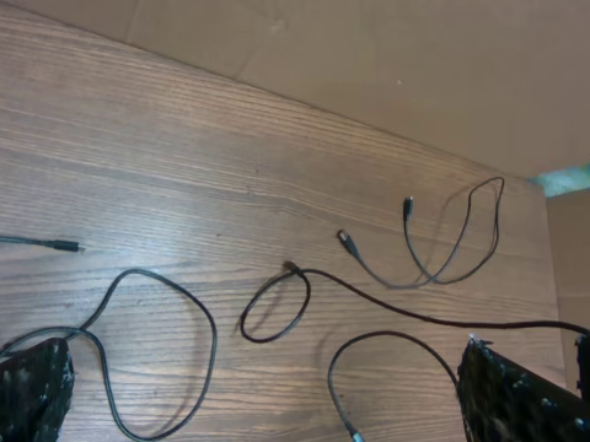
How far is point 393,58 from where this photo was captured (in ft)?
1.657

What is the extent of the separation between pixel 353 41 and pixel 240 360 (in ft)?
1.329

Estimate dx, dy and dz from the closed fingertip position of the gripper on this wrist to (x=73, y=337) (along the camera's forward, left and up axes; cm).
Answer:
(29.6, 21.9, -8.4)

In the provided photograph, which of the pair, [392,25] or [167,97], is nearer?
[392,25]

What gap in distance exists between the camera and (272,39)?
476mm

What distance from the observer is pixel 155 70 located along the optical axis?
1.620 ft

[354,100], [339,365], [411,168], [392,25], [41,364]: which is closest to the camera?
[41,364]

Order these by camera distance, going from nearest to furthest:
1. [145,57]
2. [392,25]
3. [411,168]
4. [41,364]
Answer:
[41,364]
[392,25]
[145,57]
[411,168]

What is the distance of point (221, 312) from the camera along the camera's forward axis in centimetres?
47.9

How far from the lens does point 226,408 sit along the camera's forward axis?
1.509 feet

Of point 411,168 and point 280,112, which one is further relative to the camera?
point 411,168

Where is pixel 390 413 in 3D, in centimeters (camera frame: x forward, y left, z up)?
(57.9, -13.6, -27.6)

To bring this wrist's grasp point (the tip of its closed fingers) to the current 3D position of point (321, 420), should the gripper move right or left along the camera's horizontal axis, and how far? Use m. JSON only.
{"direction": "right", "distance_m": 0.040}

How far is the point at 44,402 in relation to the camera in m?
0.081

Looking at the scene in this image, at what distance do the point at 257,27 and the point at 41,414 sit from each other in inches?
18.20

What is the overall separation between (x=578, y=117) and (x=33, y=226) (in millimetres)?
751

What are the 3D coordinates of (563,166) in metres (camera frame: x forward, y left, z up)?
(0.801, -0.520, 0.106)

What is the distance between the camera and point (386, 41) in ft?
1.564

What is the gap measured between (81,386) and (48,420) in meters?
0.368

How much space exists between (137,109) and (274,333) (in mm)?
326

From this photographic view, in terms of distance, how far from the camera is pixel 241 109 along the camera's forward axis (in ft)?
1.796

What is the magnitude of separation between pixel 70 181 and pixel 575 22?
57.1 cm

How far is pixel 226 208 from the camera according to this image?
20.01 inches

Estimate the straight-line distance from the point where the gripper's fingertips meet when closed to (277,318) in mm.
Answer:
431

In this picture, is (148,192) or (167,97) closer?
(148,192)

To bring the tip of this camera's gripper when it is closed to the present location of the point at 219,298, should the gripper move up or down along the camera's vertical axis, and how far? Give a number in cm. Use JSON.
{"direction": "down", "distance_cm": 6.1}

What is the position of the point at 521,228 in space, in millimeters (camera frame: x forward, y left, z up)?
(839, -461, -16)
